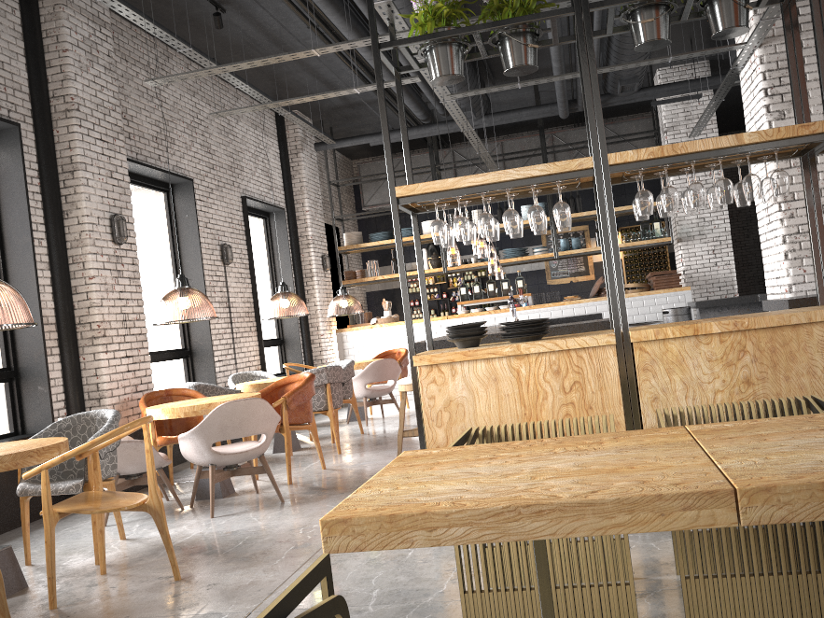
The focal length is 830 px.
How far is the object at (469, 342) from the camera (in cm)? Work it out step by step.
Edges: (449, 339), (484, 336)
True span ≈ 21.0 cm
Apparent span = √((484 − 449)² + (339 − 336)²) = 35 px
Depth = focal length × true span / apparent span = 830 × 21.0 / 35 = 498.0 cm
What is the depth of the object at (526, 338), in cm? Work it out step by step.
Edges: (501, 336), (546, 334)
True span ≈ 27.3 cm
Apparent span = √((546 − 501)² + (336 − 334)²) = 45 px
Depth = focal length × true span / apparent span = 830 × 27.3 / 45 = 503.5 cm
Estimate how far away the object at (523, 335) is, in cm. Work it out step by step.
Edges: (500, 336), (547, 335)
True span ≈ 28.3 cm
Apparent span = √((547 − 500)² + (336 − 335)²) = 47 px
Depth = focal length × true span / apparent span = 830 × 28.3 / 47 = 499.8 cm
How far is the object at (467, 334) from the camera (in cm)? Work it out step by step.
Edges: (447, 335), (486, 332)
True span ≈ 24.4 cm
Apparent span = √((486 − 447)² + (335 − 332)²) = 39 px
Depth = focal length × true span / apparent span = 830 × 24.4 / 39 = 519.3 cm
